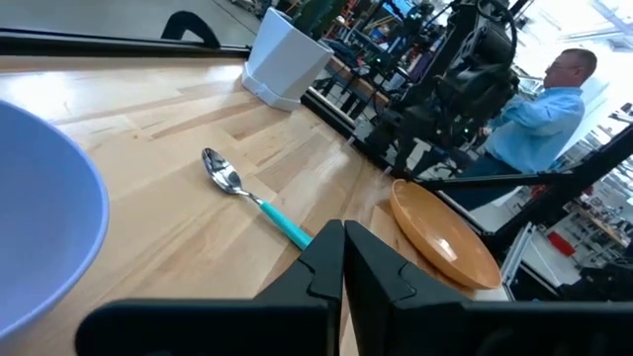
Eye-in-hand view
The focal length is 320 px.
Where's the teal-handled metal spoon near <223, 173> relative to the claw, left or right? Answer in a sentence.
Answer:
The teal-handled metal spoon near <223, 173> lies to the gripper's left.
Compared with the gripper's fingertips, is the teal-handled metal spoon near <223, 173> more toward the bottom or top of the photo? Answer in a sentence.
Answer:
The teal-handled metal spoon near <223, 173> is nearer the top of the photo than the gripper's fingertips.
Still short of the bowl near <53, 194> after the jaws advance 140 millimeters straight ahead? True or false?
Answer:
False.
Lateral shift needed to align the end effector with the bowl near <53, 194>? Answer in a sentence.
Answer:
Measured sideways from the fingers, the position of the bowl near <53, 194> is 152 millimeters to the left.
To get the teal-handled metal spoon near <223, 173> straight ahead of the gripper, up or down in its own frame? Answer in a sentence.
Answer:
In the end effector's frame, the vertical direction toward the teal-handled metal spoon near <223, 173> is down.
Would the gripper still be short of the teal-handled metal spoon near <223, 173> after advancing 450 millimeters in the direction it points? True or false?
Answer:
False.
